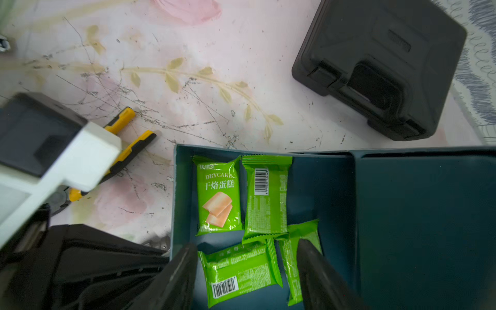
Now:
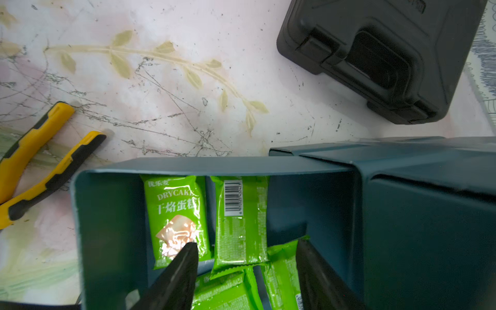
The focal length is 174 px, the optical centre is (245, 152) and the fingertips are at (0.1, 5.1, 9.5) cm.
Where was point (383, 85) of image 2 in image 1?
[380, 106]
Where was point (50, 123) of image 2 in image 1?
[120, 122]
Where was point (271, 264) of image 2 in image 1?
[289, 239]
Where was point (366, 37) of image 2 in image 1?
[363, 68]
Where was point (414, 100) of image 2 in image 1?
[405, 119]
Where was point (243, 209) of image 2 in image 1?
[268, 190]
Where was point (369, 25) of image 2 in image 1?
[365, 60]
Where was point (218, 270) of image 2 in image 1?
[248, 237]
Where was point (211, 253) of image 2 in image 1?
[242, 226]
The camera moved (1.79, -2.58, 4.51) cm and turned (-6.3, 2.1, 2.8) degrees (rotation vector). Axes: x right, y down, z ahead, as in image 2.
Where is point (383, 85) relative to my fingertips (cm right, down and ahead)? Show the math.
Same point in image 1: (380, 106)
Lens distortion: small
Without the rotation = (380, 106) rotated by (6.3, -2.1, -2.8) degrees = (372, 80)
Shift in x = 372 - 383 = -11 px
Pixels from centre = 372 - 245 = 127 px
Depth = (focal length * move right - pixels from centre * move ahead) / shift = (174 * 1.79 - 127 * 4.51) / (-11) = (311.46 - 572.77) / (-11) = -261.31 / (-11) = 23.8 cm
Right of the camera ~ 18.9 cm
Down from the camera ~ -8.6 cm
From the fingertips = (right, down, depth) - fingertips = (18.9, -8.6, 23.8) - (0.1, 5.1, 9.5) = (18.8, -13.7, 14.3) cm
Would the fingertips close on that exact spot? no
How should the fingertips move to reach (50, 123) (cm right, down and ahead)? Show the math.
Same point in image 1: (120, 122)
Lens distortion: small
Without the rotation = (120, 122) rotated by (6.3, -2.1, -2.8) degrees = (105, 107)
Shift in x = 105 - 50 = 55 px
Pixels from centre = 105 - 245 = -140 px
Depth = (focal length * move right - pixels from centre * move ahead) / shift = (174 * 1.79 - (-140) * 4.51) / 55 = (311.46 - (-631.4)) / 55 = 942.86 / 55 = 17.1 cm
Right of the camera ~ -19.3 cm
Down from the camera ~ -2.7 cm
From the fingertips = (right, down, depth) - fingertips = (-19.3, -2.7, 17.1) - (0.1, 5.1, 9.5) = (-19.4, -7.8, 7.6) cm
Would the fingertips close on that exact spot? no
